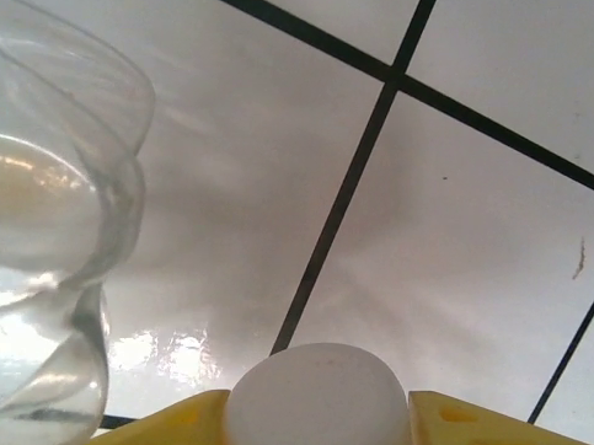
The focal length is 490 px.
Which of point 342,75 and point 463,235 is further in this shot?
point 463,235

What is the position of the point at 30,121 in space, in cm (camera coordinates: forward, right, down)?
(9.3, -5.0, -1.9)

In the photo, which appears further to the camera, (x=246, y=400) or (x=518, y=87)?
(x=518, y=87)

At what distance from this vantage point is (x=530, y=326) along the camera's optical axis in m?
0.15

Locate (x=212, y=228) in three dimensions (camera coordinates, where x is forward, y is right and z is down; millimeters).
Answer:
(109, -19, 1)

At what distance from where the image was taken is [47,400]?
4.31 inches

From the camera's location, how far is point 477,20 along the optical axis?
11.3 cm

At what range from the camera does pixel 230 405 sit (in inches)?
3.21

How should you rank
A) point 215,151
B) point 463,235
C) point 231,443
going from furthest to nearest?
point 463,235 → point 215,151 → point 231,443

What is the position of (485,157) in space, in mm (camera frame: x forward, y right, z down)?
(125, 49, -17)

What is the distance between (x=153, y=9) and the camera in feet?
0.31

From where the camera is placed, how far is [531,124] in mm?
126

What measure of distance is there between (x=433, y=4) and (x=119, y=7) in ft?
0.22

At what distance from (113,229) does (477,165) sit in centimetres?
9.0

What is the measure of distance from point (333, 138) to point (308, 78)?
0.01m

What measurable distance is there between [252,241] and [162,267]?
2.1 centimetres

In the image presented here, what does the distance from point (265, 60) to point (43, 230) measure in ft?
0.19

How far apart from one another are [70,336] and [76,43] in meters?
0.06

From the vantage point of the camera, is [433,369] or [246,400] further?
[433,369]

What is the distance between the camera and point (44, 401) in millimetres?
110

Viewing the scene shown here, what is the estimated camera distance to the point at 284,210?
0.11m

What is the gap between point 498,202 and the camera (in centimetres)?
13.0

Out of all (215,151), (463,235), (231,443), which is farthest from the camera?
(463,235)
